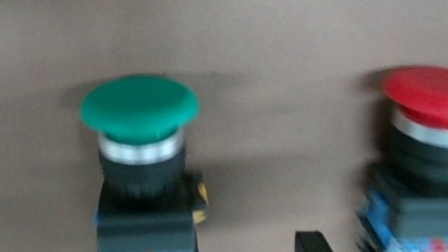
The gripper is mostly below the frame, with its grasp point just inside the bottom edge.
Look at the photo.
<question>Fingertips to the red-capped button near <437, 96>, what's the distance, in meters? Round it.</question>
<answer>0.10 meters.</answer>
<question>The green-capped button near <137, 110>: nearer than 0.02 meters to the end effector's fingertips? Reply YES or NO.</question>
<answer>NO.</answer>
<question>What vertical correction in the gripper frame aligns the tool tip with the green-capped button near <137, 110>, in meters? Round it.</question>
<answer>Up by 0.04 meters.</answer>
